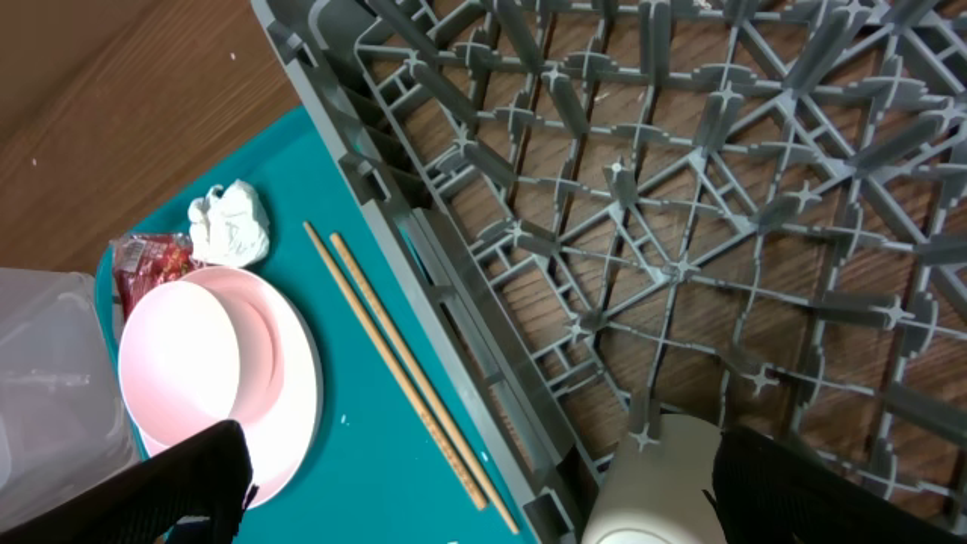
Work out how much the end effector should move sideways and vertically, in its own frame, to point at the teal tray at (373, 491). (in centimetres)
In gripper coordinates, pointing the fingers straight at the teal tray at (373, 491) calls for a shift of 7.7 centimetres to the left and 21.9 centimetres down.
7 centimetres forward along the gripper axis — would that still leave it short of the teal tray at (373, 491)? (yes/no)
Yes
